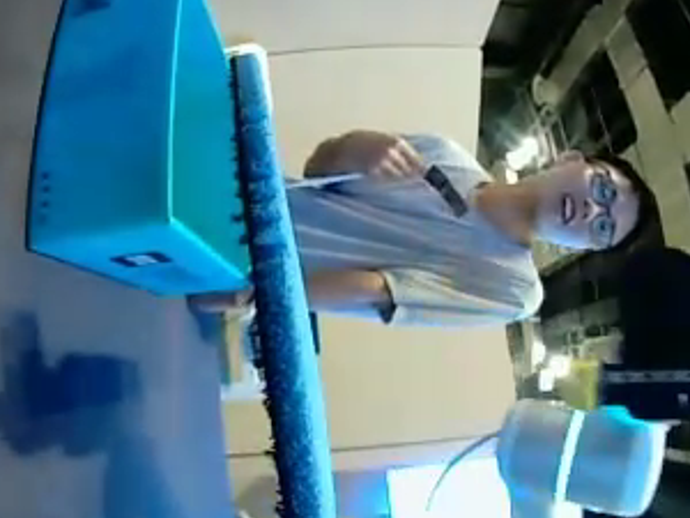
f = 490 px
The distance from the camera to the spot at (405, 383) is 231 centimeters.
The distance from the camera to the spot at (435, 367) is 234 centimeters.
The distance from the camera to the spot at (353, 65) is 246 centimeters.
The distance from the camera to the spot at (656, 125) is 381 centimeters.
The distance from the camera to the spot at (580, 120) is 495 centimeters.
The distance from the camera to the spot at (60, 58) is 39 centimeters.
